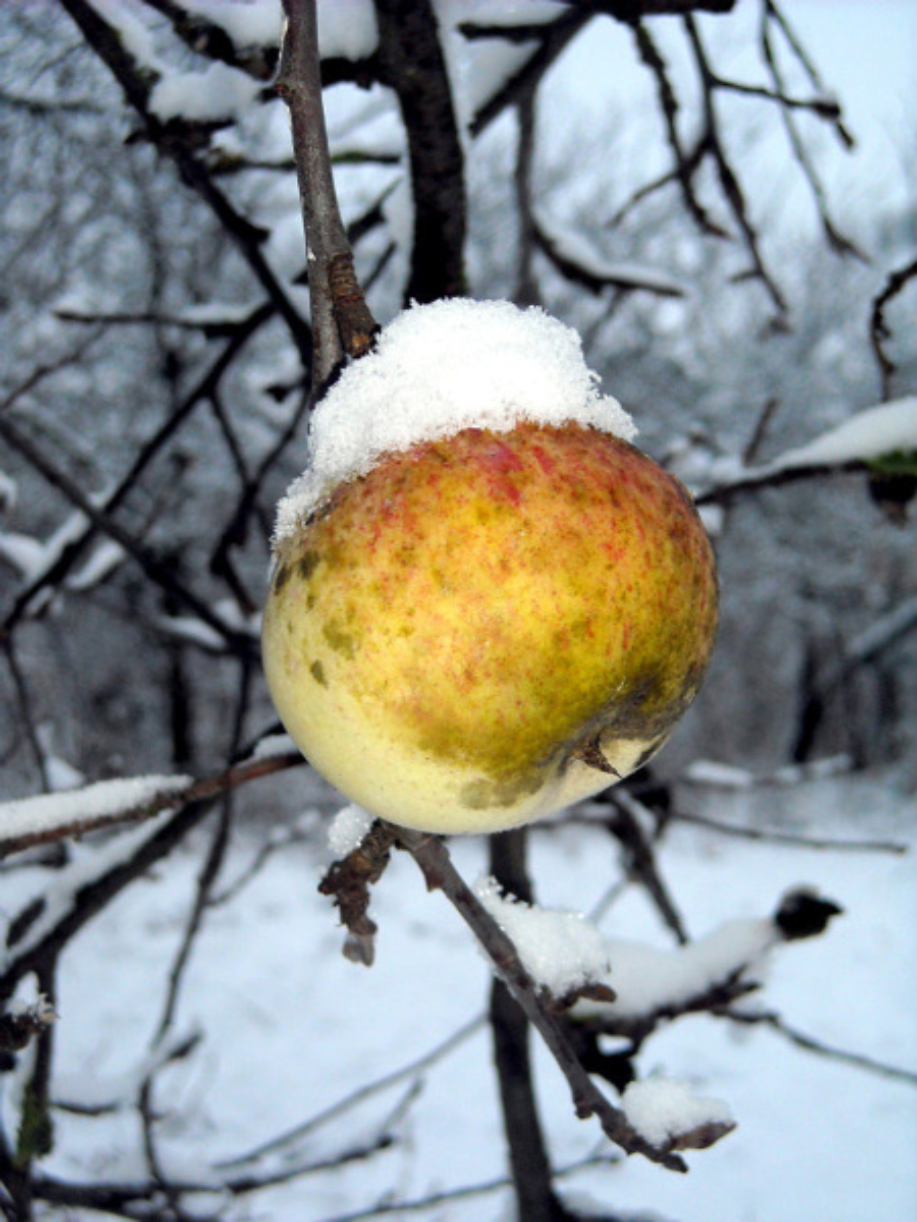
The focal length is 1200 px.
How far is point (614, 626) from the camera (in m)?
0.176
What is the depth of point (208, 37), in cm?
24.9
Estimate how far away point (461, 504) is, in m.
0.174
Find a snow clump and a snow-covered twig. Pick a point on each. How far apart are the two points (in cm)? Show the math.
Snow clump: at (447, 392), depth ≈ 18.3 cm
Snow-covered twig: at (532, 1001), depth ≈ 19.1 cm
Gap in the image plane ≈ 9.6 cm
Depth gap = 19.1 - 18.3 = 0.8 cm
Straight-line distance = √(gap in the image plane² + depth gap²) = √(9.6² + 0.8²) = 9.6 cm
